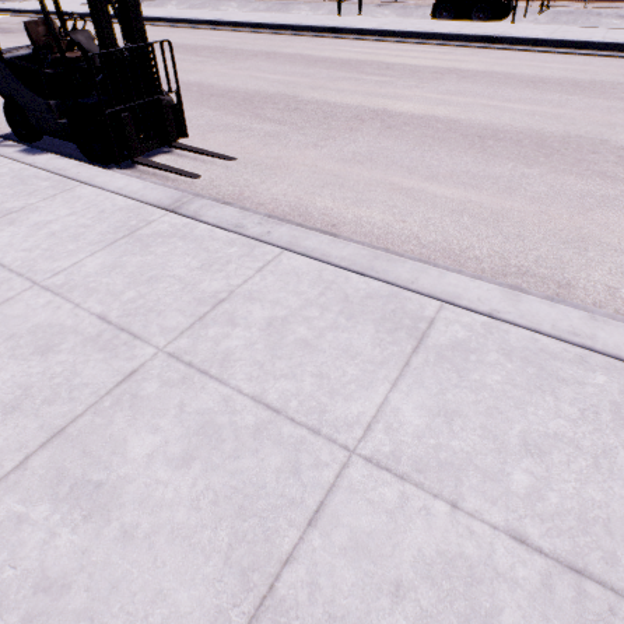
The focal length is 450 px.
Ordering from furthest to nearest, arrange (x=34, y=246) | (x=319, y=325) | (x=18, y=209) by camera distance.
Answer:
1. (x=18, y=209)
2. (x=34, y=246)
3. (x=319, y=325)

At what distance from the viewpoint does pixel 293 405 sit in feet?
7.59

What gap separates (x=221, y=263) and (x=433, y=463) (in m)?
2.01

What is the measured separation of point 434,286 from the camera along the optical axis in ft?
9.82

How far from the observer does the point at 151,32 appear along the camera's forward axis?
15.1 metres

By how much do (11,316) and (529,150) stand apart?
5868 mm

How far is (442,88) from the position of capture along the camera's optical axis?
8.14 metres

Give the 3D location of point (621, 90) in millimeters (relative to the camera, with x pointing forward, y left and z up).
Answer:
(7799, -5659, 4071)

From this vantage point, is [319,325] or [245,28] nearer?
[319,325]

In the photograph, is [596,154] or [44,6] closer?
[44,6]

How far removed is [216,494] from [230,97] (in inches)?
305

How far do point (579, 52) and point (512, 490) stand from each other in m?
12.4

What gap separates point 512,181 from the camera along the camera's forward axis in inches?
193

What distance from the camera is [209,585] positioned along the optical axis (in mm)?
1722

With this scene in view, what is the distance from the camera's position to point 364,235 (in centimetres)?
406

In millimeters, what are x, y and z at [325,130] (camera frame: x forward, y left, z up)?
(6378, -194, 2700)

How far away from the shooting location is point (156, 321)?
2.82m

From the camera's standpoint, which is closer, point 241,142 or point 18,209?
point 18,209

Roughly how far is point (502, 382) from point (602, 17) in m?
20.7

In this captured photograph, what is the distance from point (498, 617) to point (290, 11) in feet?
83.7

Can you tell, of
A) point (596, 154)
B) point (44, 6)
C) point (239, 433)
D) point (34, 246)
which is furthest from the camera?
point (596, 154)

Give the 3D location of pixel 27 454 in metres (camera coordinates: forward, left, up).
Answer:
(2.14, 1.31, -0.64)

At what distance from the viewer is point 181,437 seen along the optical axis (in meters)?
2.19
